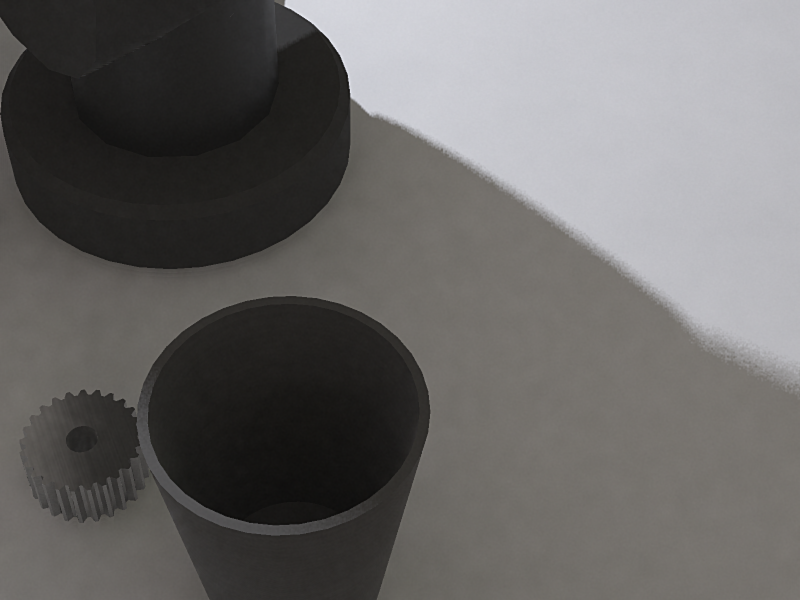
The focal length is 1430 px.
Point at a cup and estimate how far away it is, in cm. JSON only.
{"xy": [285, 447], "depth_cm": 46.3}
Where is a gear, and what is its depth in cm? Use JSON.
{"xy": [84, 456], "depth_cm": 47.2}
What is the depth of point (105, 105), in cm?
52.8
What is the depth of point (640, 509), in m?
0.488
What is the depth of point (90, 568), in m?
0.468
